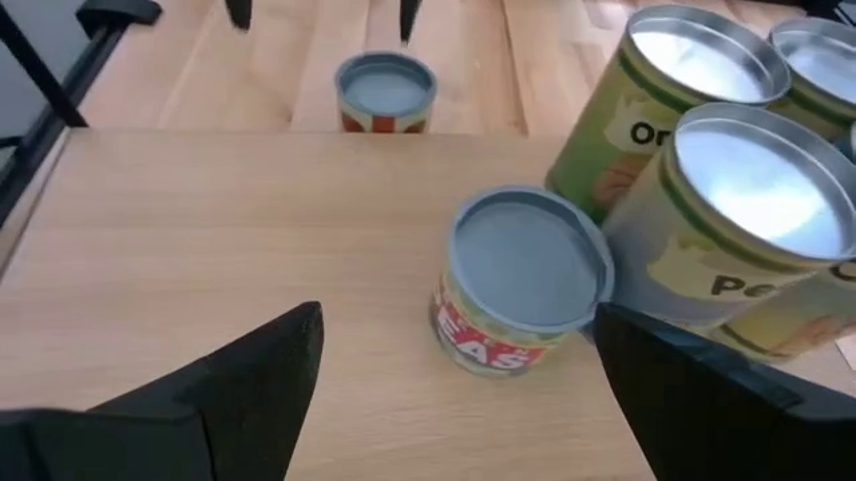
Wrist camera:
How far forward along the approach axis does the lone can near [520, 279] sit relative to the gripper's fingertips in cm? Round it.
5
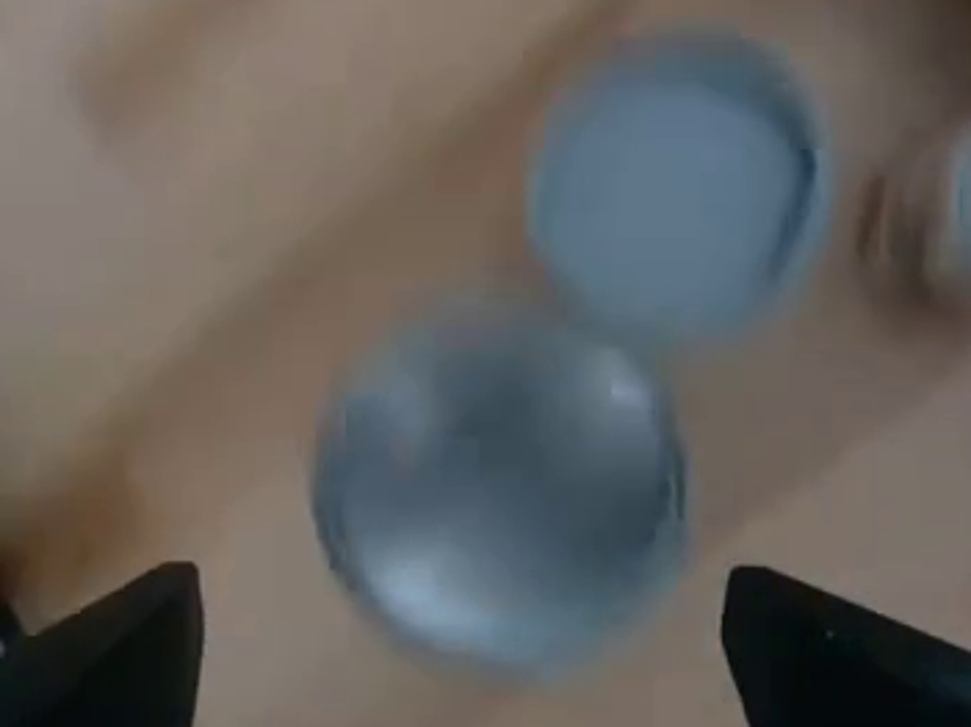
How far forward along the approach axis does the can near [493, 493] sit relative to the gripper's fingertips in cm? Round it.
5
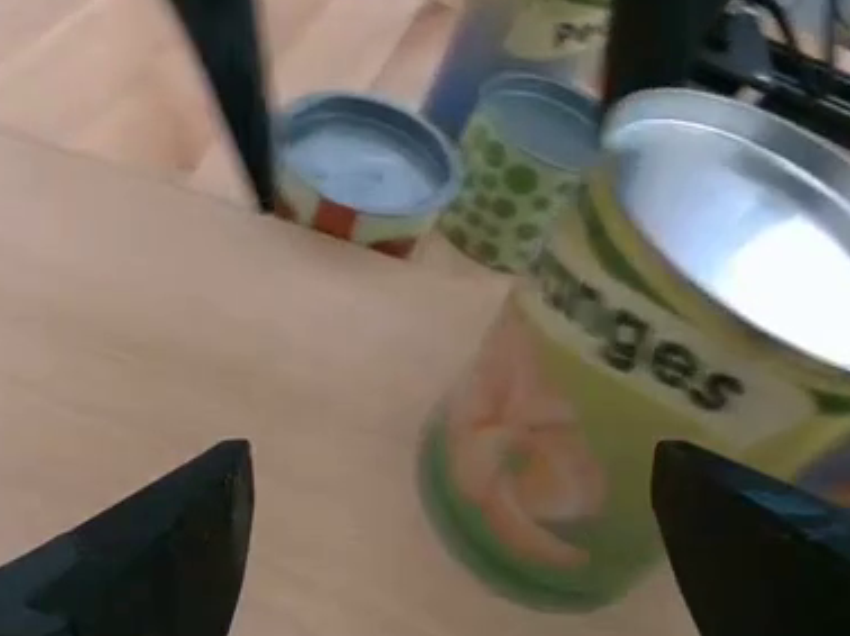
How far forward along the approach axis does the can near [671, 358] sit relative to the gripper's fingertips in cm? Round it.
1
